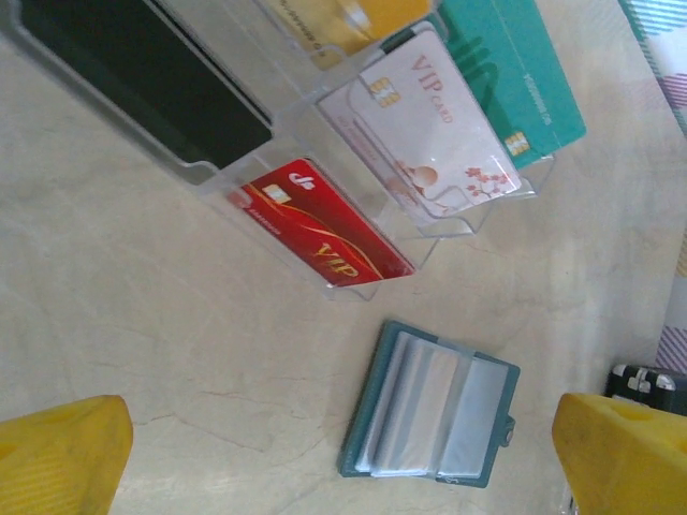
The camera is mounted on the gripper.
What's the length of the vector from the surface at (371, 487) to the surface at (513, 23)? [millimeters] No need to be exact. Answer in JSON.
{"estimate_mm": 284}
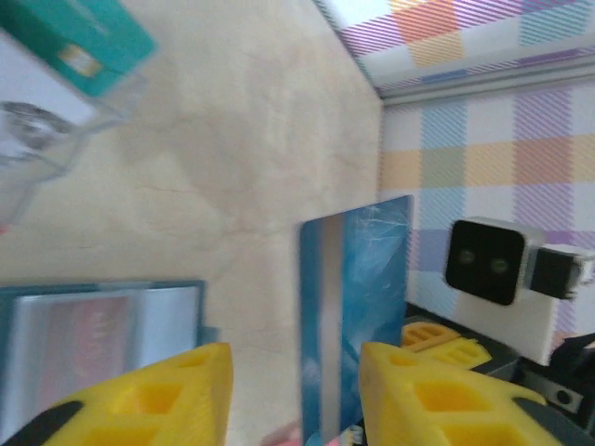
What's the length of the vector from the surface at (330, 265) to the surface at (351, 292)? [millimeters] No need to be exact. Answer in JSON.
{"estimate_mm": 15}
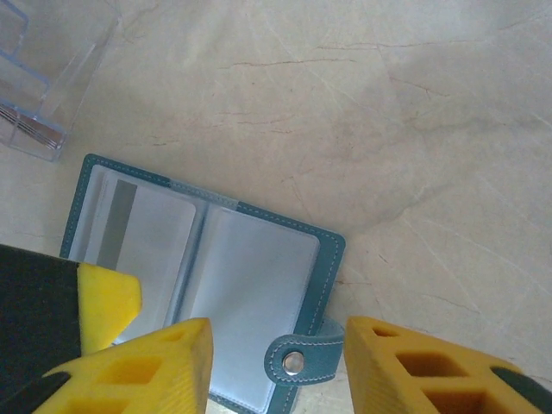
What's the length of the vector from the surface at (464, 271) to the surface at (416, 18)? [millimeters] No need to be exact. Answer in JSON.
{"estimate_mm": 121}
